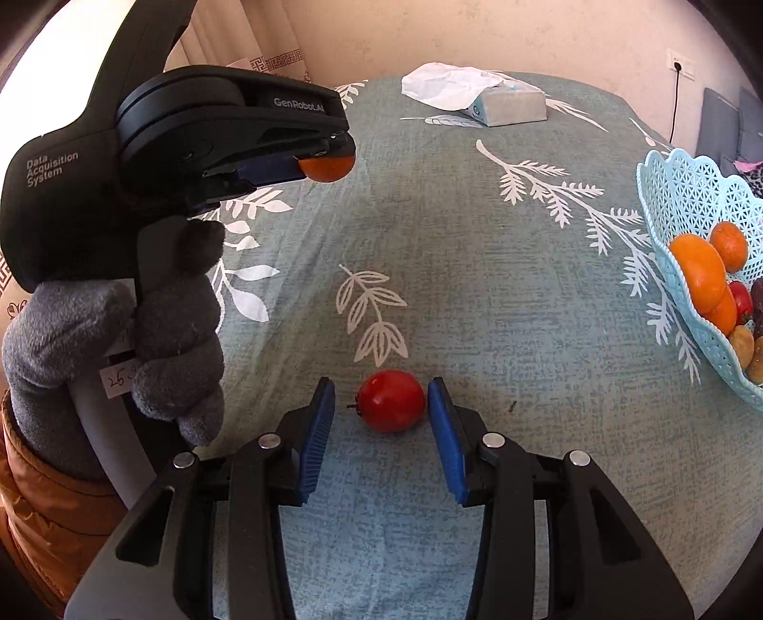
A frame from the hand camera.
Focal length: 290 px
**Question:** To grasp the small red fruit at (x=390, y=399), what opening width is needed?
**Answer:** 27 millimeters

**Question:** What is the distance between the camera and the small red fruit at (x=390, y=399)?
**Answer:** 110 millimeters

